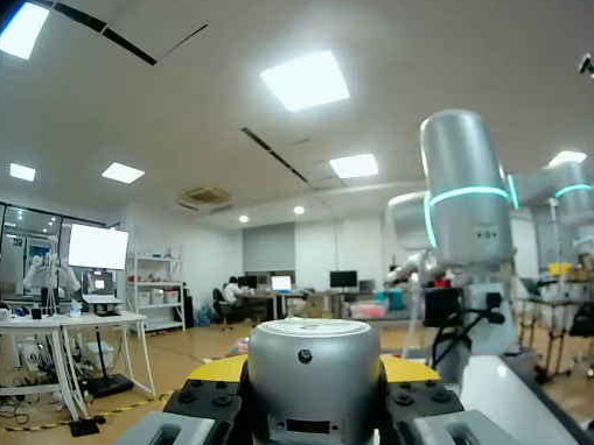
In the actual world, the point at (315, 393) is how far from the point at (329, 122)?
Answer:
2.73 m.
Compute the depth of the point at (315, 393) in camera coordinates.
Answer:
0.07 m.
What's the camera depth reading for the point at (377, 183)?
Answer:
4.03 m.
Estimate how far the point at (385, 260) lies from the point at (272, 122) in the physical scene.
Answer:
3.80 m.
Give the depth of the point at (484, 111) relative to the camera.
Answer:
1.86 m.
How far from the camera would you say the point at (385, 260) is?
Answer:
5.01 m.
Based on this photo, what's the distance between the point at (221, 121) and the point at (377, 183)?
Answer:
2.73 m.
